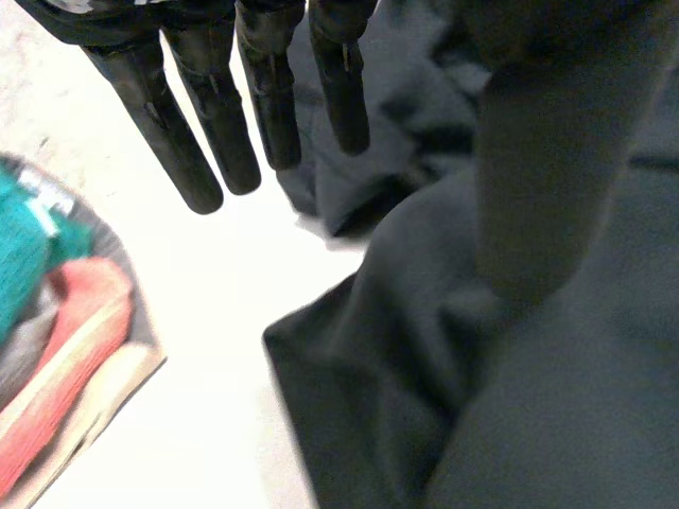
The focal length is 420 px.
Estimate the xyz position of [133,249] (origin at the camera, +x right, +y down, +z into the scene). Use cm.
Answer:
(-18.5, -0.7, 37.0)

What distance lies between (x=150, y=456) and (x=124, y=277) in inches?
6.66

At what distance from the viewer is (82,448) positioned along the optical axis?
8.83 inches

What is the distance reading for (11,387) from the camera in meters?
0.24

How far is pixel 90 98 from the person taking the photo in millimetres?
547

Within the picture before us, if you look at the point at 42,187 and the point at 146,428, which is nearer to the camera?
the point at 146,428

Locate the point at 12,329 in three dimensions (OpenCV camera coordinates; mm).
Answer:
(-207, 45, 260)

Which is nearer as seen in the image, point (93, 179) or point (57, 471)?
point (57, 471)

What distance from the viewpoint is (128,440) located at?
0.23 m

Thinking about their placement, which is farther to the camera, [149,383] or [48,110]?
[48,110]

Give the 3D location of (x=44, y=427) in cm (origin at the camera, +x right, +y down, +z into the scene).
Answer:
(-15.5, 8.9, 21.6)

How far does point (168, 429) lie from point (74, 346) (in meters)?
0.08

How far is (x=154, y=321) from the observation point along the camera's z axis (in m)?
0.29

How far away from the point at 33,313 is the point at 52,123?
1.227 feet

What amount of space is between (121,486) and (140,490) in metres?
0.01

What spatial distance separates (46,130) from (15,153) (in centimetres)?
4.7

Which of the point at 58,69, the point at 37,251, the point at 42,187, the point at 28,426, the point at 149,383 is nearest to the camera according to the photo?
the point at 28,426

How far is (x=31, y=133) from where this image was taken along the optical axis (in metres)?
0.53

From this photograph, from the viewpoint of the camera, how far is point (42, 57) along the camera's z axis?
50.7cm

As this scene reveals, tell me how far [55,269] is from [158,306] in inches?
4.62

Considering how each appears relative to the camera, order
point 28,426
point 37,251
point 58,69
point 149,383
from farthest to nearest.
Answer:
point 58,69 > point 37,251 > point 149,383 > point 28,426

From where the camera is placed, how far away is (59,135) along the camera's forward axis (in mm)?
545

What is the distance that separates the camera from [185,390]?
0.25 meters
